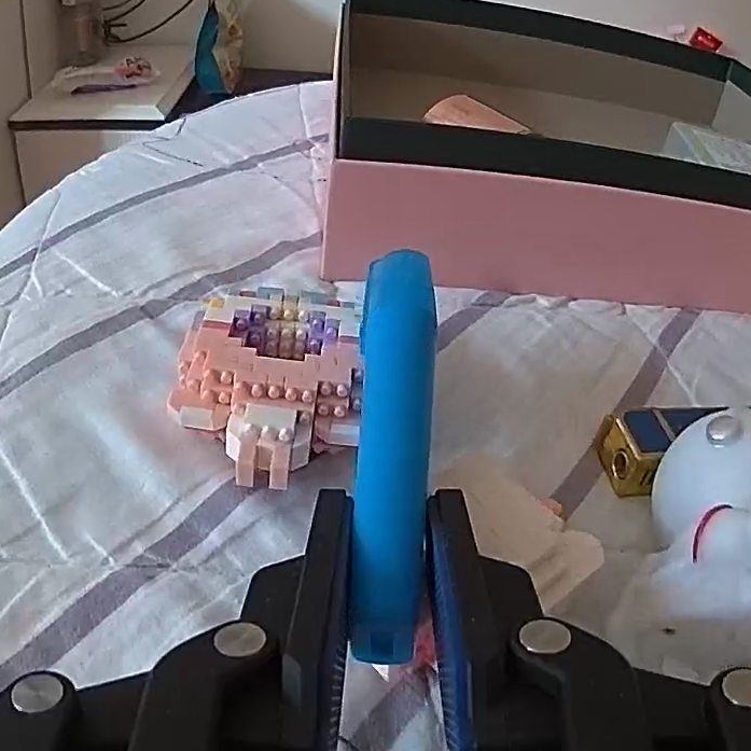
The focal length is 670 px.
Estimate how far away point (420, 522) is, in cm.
10.7
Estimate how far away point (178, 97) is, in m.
1.090
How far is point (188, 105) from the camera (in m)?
1.125
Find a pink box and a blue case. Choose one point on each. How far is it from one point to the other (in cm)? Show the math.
Pink box: at (664, 172), depth ≈ 20.8 cm
Blue case: at (400, 323), depth ≈ 11.6 cm
Difference across the image ≈ 10.8 cm
Depth difference = 20.8 - 11.6 = 9.2 cm
Distance = sqrt(difference across the image^2 + depth difference^2) = sqrt(10.8^2 + 9.2^2) = 14.2 cm
